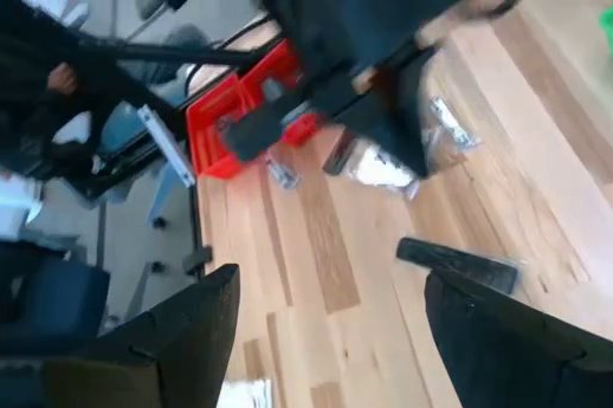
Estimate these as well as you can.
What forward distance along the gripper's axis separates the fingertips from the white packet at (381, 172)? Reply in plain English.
The forward offset of the white packet at (381, 172) from the gripper's fingertips along the approach axis is 36.1 centimetres.
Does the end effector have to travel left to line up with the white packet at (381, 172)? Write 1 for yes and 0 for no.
0
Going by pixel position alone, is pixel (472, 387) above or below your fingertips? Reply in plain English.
In the 2D image, pixel (472, 387) is below the fingertips.
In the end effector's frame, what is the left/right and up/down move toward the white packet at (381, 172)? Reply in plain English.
Aligning the claw with the white packet at (381, 172) in the tool frame takes 9.3 centimetres to the right and 6.0 centimetres down.
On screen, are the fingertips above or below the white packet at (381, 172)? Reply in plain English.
In the image, the fingertips are below the white packet at (381, 172).
